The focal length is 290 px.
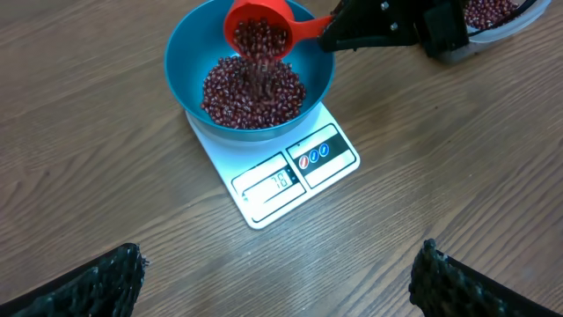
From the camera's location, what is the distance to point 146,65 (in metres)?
0.397

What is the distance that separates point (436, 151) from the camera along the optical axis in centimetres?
36.6

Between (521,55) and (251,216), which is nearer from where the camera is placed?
(251,216)

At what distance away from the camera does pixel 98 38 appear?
0.410 meters

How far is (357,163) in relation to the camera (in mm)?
341

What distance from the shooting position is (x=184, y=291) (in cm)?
29.8

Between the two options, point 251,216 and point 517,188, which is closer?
point 251,216

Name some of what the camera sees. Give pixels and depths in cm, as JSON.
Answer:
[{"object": "scale", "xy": [299, 167], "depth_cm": 33.2}, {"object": "red scoop", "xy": [258, 31], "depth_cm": 25.5}]

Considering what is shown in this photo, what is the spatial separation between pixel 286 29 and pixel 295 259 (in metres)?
0.233

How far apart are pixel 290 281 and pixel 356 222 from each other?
0.326 ft

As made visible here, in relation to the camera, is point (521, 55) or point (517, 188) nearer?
point (517, 188)

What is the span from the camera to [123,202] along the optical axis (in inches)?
12.91

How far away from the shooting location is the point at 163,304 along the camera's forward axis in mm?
293

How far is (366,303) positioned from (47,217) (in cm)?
36.6

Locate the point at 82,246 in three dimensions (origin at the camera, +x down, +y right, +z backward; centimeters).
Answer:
(9.6, -21.9, -30.9)

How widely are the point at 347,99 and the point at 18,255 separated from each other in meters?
0.424

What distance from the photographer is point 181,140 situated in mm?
358

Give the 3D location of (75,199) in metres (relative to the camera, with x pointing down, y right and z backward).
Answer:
(0.047, -0.240, -0.327)
